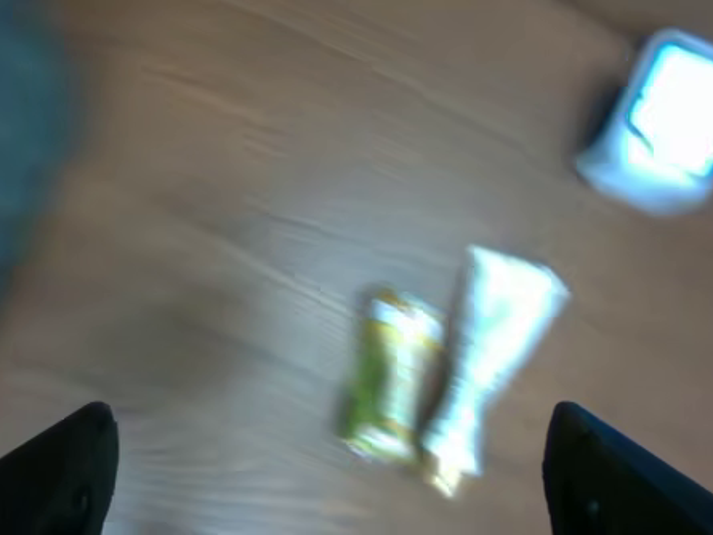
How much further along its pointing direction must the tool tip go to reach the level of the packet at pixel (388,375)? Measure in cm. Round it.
It's 27 cm.
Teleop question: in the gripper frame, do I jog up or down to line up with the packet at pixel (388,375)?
Go down.
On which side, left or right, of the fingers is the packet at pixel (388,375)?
Pretty sure it's right.
